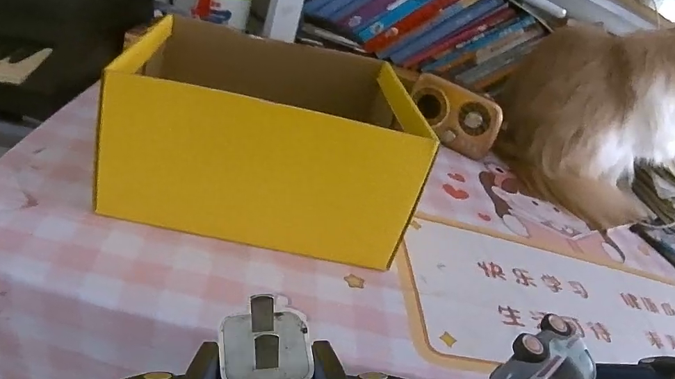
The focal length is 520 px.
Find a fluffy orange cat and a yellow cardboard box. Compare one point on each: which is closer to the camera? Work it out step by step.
Fluffy orange cat: pixel (594, 101), depth ≈ 61.4 cm
Yellow cardboard box: pixel (277, 146), depth ≈ 34.8 cm
Comparison: 34.8 < 61.4
Closer: yellow cardboard box
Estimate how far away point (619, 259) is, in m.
0.548
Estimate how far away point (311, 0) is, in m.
0.827
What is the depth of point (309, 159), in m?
0.353
